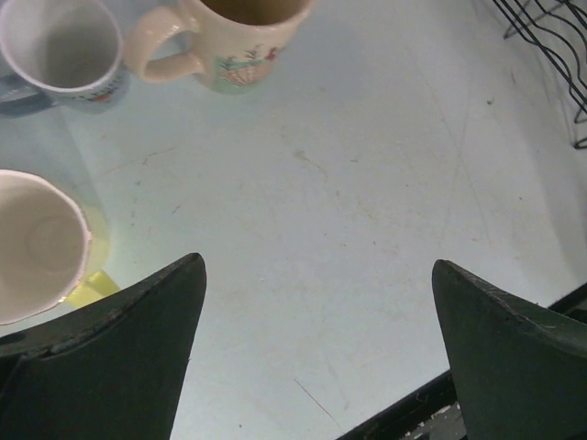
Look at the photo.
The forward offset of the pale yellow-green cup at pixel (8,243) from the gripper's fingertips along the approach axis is 87mm.
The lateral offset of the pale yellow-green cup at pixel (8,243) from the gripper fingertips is 224mm to the left.
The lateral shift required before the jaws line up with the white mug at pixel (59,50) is 182mm to the left.
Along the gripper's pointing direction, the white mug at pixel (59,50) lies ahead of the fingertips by 186mm.
